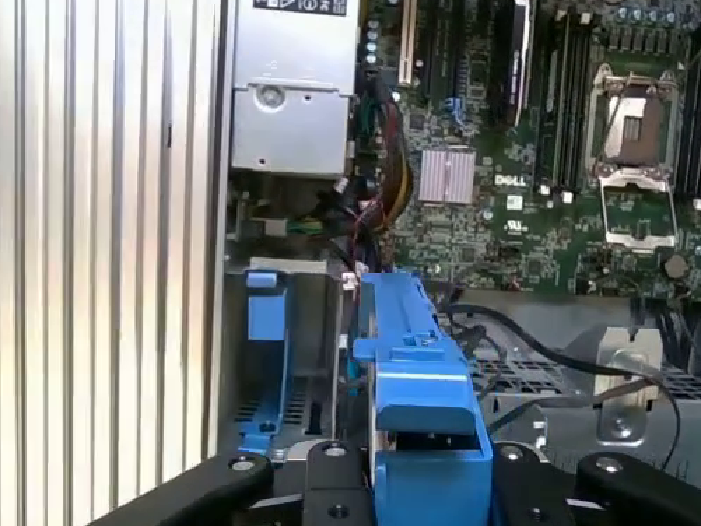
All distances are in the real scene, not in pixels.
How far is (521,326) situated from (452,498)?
1.338 feet

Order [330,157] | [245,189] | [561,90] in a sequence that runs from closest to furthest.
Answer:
[330,157] → [245,189] → [561,90]

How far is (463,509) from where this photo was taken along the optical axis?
10.6cm

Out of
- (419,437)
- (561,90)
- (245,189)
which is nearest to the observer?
(419,437)

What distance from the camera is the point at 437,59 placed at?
45.1 cm

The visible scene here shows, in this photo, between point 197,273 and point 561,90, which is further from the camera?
point 197,273

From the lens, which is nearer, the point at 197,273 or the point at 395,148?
the point at 395,148

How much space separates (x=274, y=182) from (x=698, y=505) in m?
0.320

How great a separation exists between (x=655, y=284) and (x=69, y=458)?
0.551m

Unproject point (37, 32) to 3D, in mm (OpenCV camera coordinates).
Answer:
(-270, -198, 471)

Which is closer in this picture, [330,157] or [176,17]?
[330,157]

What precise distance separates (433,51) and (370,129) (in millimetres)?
84

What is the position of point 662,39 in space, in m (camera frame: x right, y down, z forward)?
(0.261, -0.187, 0.450)

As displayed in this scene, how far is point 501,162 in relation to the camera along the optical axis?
1.523 feet

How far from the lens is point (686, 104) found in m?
0.461

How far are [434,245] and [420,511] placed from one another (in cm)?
37.6

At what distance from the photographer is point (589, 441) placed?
0.405m

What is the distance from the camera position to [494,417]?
0.402 metres

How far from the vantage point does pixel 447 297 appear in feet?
1.564

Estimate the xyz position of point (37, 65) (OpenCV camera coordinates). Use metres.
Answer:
(-0.271, -0.171, 0.475)

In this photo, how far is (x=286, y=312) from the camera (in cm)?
33.8

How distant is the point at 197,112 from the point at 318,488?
1.438ft

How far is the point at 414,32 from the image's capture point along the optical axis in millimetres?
438
